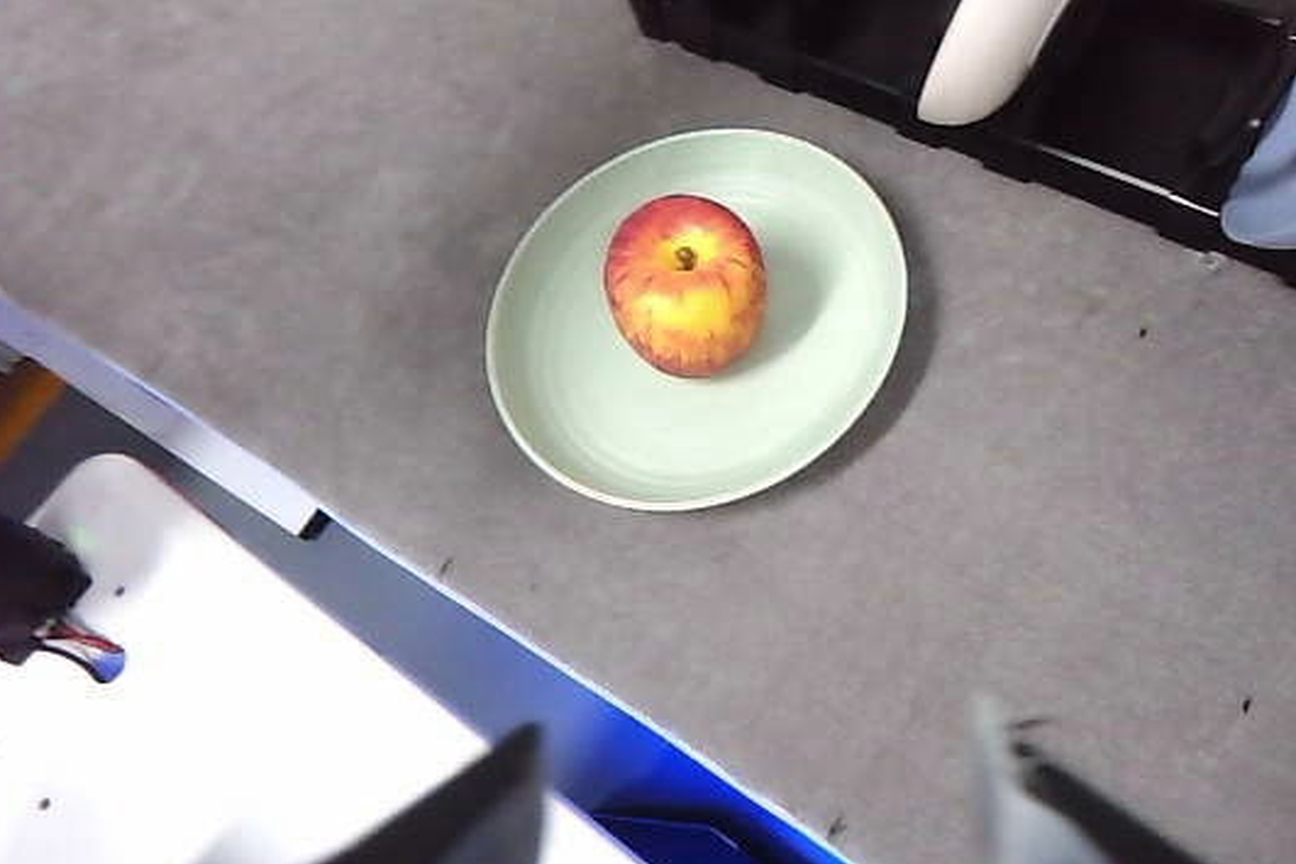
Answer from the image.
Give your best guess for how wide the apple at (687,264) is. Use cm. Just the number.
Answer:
6.7
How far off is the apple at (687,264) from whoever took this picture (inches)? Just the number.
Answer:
18.2
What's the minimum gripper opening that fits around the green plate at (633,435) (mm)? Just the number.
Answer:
198
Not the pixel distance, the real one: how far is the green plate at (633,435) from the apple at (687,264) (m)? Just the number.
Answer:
0.084
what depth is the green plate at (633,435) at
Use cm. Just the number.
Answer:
50.5
